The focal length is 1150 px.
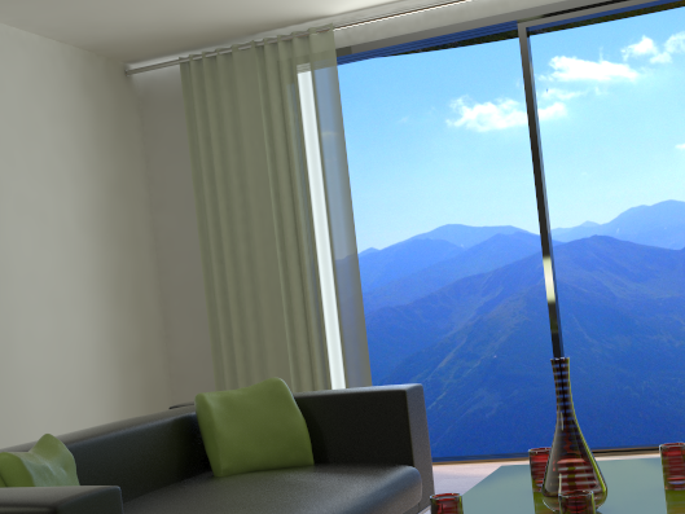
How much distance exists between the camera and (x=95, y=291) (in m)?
6.52

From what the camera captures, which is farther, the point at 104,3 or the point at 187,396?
the point at 187,396

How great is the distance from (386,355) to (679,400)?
121 inches

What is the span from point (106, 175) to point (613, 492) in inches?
171

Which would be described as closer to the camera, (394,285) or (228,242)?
(228,242)

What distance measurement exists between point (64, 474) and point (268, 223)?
378 cm

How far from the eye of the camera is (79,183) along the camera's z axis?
651 centimetres

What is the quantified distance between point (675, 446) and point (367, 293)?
9.37 meters

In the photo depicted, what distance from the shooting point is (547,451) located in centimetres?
333

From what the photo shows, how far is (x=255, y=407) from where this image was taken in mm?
4287

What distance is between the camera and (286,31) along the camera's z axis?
694cm

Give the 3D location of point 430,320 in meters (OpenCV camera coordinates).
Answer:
(0.96, 0.70, 12.65)

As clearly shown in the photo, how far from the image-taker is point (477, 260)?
41.5 ft

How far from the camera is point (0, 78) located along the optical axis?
233 inches

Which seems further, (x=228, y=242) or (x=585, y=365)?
(x=585, y=365)

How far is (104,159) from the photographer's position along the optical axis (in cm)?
681

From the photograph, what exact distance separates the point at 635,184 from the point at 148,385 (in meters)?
7.03

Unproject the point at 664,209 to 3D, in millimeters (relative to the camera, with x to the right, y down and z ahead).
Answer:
(3334, -485, 12248)

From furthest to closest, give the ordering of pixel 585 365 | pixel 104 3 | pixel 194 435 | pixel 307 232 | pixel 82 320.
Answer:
pixel 585 365 → pixel 307 232 → pixel 82 320 → pixel 104 3 → pixel 194 435

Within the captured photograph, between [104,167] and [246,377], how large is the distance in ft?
4.99

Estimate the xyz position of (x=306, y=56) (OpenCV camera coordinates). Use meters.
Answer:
(-0.22, -1.17, 6.81)

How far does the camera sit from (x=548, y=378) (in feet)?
41.0

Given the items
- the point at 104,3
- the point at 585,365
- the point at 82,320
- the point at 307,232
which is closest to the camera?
the point at 104,3
